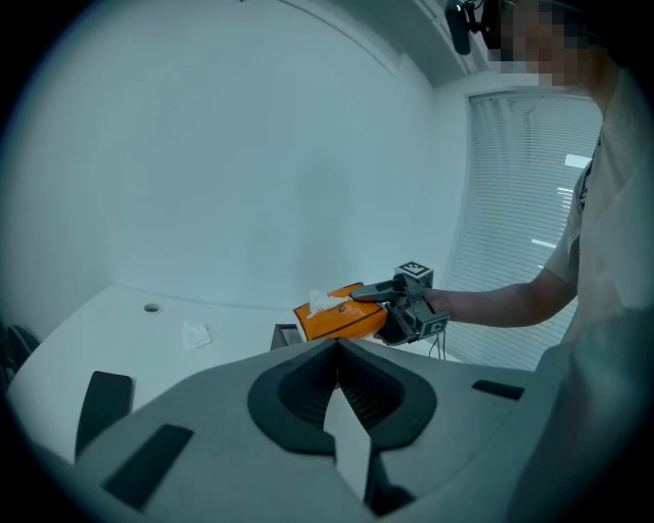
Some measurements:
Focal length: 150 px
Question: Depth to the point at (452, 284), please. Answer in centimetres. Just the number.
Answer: 71

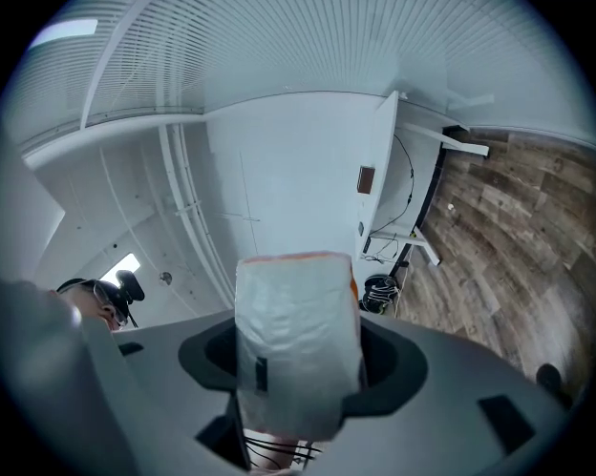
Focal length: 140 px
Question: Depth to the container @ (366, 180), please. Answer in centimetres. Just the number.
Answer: 110

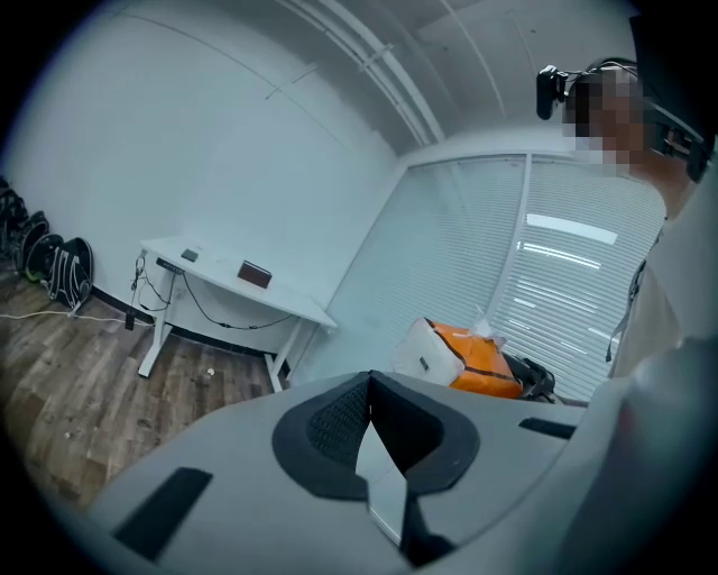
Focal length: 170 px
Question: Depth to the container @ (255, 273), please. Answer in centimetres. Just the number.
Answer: 105

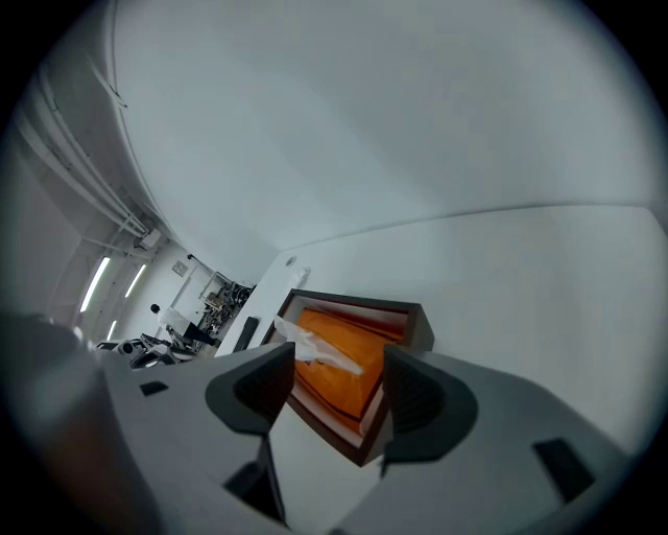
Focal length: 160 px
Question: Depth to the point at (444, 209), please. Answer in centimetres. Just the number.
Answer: 29

